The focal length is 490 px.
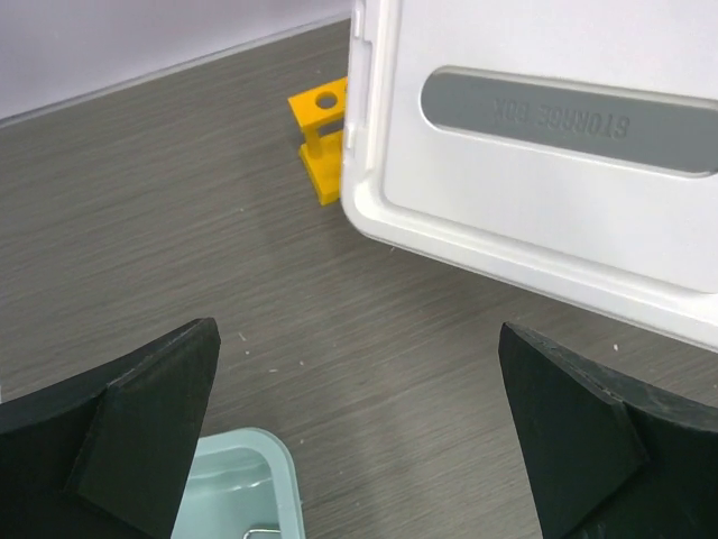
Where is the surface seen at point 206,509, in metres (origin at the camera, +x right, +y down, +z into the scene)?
(-0.134, 0.212, 0.427)

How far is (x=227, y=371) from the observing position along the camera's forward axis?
0.48 meters

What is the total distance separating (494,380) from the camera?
1.511 ft

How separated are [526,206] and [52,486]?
0.906ft

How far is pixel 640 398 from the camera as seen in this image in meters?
0.08

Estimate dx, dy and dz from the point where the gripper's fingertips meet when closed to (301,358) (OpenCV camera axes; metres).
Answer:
(-0.055, 0.069, 0.328)

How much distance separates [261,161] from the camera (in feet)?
1.85

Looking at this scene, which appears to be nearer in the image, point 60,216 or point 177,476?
point 177,476

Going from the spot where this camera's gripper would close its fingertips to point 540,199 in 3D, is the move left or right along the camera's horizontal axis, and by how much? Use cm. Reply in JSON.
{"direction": "right", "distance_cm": 11.0}

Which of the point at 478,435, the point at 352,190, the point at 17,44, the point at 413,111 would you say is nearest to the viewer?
the point at 413,111

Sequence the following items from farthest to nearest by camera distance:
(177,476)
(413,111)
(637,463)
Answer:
1. (413,111)
2. (177,476)
3. (637,463)

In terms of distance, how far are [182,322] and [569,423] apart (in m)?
0.46

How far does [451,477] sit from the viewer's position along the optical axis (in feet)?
1.41

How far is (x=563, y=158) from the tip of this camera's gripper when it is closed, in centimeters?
18.8

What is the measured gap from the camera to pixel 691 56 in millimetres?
223

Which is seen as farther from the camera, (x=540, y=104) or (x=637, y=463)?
(x=540, y=104)

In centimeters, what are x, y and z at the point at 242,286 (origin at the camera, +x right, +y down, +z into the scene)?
(-12.1, 1.8, 50.9)

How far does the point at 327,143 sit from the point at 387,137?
0.767 feet

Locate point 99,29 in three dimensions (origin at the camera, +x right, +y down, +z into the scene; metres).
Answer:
(-0.305, -0.281, 0.568)

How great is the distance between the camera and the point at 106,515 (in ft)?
0.28

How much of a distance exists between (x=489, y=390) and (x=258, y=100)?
1.415ft

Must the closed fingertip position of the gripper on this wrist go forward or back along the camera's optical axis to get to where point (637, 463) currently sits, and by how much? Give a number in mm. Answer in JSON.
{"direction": "back", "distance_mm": 76}

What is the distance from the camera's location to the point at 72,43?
57.1cm

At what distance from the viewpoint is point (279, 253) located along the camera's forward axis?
52.1 cm

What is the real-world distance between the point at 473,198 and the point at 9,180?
556 mm

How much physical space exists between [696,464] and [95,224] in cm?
59.6

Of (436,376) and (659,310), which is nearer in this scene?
(659,310)
